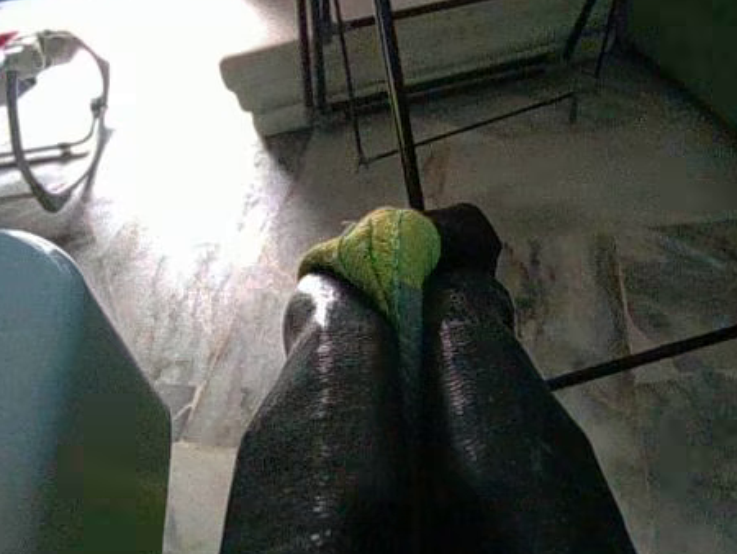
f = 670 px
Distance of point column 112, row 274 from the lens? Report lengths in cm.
110.9 cm

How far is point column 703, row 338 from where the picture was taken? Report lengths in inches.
34.3 in

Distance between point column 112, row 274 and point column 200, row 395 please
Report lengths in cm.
32.3 cm

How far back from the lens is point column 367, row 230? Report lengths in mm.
82 mm

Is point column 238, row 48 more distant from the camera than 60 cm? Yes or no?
yes

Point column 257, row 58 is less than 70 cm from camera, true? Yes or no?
no

